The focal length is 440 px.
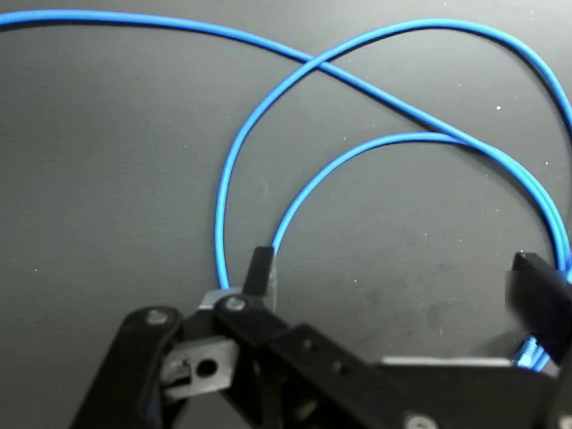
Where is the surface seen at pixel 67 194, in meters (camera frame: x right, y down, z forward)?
(-0.154, -0.014, 0.320)

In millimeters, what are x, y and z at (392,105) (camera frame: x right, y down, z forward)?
(80, -82, 323)

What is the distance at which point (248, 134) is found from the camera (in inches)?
12.65

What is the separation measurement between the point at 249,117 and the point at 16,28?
16.5cm

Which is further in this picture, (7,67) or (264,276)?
(7,67)

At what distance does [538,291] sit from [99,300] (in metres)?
0.292

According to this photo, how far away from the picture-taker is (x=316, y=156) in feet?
1.065

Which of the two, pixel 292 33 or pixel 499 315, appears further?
pixel 499 315

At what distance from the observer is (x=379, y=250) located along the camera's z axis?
1.095 ft

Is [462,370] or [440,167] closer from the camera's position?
[462,370]

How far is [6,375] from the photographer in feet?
1.080

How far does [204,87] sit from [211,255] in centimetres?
12.2

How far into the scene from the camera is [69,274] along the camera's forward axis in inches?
12.79

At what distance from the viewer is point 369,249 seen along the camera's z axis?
0.333m

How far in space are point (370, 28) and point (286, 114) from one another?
88mm

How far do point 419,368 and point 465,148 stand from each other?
273 millimetres

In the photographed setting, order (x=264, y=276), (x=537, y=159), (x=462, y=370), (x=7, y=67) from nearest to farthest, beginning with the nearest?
(x=462, y=370)
(x=264, y=276)
(x=7, y=67)
(x=537, y=159)

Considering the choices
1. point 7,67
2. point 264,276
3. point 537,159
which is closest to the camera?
point 264,276

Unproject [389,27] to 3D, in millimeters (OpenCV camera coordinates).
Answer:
(76, -137, 318)

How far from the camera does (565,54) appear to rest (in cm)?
32.5

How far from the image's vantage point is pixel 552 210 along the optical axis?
333 millimetres

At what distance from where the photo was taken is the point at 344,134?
0.324 m
